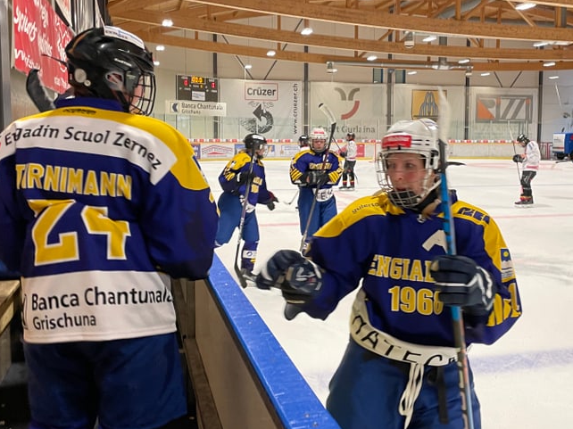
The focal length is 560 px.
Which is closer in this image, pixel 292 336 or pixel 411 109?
pixel 292 336

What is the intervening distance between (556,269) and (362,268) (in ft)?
12.9

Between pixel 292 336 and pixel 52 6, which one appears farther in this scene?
pixel 52 6

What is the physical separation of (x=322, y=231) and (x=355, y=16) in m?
12.7

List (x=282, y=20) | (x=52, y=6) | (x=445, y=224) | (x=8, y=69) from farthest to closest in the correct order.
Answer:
(x=282, y=20)
(x=52, y=6)
(x=8, y=69)
(x=445, y=224)

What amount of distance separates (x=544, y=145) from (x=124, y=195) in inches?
1121

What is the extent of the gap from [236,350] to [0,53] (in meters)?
2.43

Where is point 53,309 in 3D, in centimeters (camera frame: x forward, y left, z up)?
(144, 56, -22)

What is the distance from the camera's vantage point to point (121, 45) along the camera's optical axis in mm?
1522

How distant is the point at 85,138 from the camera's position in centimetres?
138

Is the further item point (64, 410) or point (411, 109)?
point (411, 109)

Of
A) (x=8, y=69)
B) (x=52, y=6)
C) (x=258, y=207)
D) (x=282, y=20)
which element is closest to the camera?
(x=8, y=69)

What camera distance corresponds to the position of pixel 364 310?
1623 mm

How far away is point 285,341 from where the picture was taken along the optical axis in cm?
332

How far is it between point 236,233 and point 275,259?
5.01m

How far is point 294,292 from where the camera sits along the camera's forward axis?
1537mm

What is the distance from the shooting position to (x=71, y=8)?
6028 mm

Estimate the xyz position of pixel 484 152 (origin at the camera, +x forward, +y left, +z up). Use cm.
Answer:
(2489, -901, 284)

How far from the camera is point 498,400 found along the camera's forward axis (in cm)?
254

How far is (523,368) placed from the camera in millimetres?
2873

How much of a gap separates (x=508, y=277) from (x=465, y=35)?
1430 centimetres

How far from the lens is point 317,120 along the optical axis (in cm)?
2625

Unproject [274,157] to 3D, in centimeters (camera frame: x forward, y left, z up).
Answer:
(2239, 46, 228)
